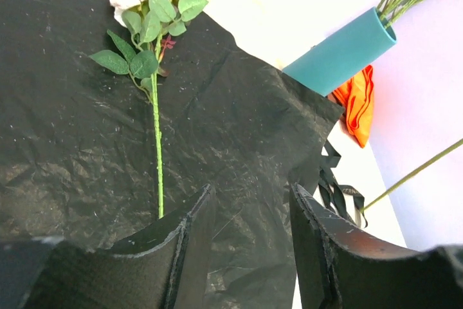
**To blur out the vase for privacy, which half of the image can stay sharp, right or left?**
Left.

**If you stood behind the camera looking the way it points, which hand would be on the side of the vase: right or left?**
Right.

